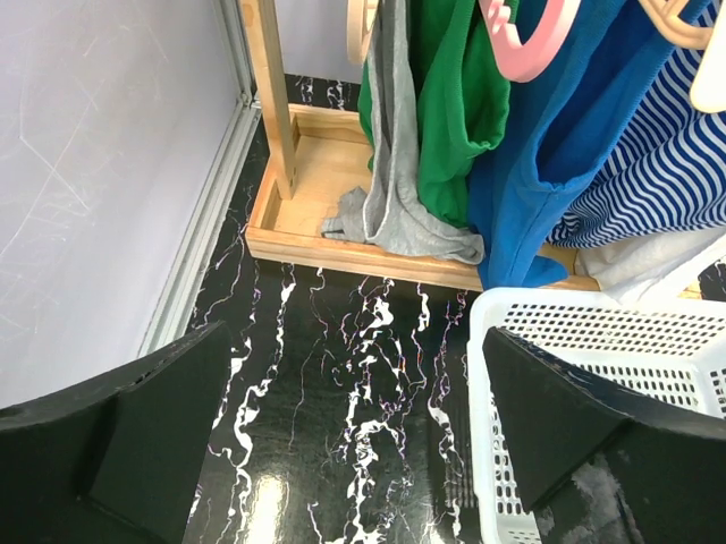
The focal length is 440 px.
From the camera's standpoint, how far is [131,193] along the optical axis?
498 mm

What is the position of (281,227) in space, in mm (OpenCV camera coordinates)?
(-114, -67, 608)

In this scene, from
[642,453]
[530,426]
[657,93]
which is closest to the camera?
[642,453]

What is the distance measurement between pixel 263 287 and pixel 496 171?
320 mm

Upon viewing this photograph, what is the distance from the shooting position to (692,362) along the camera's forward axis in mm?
541

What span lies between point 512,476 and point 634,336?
0.218 m

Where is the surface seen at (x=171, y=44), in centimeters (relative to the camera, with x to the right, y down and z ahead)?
(-23.4, -28.1, 53.1)

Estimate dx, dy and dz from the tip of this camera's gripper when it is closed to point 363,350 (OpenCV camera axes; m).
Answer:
(0.001, 0.072, 0.392)

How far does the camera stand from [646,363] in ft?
1.783

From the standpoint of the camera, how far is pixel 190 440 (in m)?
0.114

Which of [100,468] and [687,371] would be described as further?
[687,371]

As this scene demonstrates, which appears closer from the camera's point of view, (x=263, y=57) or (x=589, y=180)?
(x=589, y=180)

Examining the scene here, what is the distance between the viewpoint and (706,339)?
20.04 inches

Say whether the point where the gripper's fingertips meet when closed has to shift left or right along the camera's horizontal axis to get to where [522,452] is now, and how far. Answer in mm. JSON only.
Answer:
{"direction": "right", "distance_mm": 43}

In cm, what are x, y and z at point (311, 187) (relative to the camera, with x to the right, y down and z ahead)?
(-7.7, -12.8, 64.1)

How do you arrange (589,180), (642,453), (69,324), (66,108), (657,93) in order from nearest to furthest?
1. (642,453)
2. (589,180)
3. (657,93)
4. (66,108)
5. (69,324)

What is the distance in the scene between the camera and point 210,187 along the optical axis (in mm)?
651

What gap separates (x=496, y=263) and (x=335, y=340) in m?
0.214

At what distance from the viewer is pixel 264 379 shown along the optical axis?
0.520 metres

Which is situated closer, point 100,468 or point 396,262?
point 100,468

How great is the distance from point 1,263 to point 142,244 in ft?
0.649

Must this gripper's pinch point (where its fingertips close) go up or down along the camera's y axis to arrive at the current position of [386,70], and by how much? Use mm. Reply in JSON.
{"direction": "up", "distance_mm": 167}

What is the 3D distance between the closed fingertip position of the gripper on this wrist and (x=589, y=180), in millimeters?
238

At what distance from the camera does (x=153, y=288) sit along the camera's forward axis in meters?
0.564

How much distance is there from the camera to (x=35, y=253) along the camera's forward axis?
14.74 inches

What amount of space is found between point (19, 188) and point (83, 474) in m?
0.373

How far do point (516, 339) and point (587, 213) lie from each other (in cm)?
37.9
